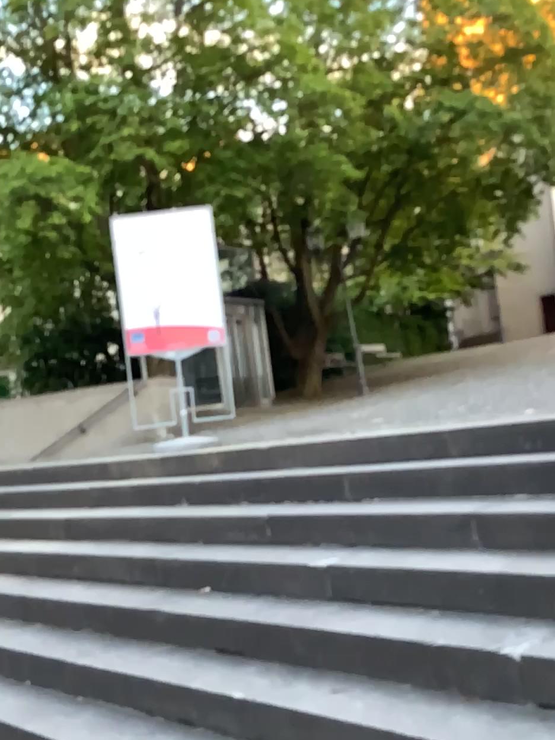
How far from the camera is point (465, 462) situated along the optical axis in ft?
13.9

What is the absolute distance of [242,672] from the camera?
3477 millimetres

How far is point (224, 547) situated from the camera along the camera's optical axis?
471 cm

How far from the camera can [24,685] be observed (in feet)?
14.0

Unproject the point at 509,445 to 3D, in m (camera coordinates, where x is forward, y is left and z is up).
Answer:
(4.10, -1.02, -0.33)

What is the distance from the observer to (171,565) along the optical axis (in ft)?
15.7

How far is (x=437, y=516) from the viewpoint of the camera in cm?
395

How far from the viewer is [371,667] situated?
315 centimetres

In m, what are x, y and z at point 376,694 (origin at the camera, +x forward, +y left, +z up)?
(2.98, -0.31, -1.04)

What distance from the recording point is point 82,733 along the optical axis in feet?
11.6

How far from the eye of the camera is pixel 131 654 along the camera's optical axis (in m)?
4.01
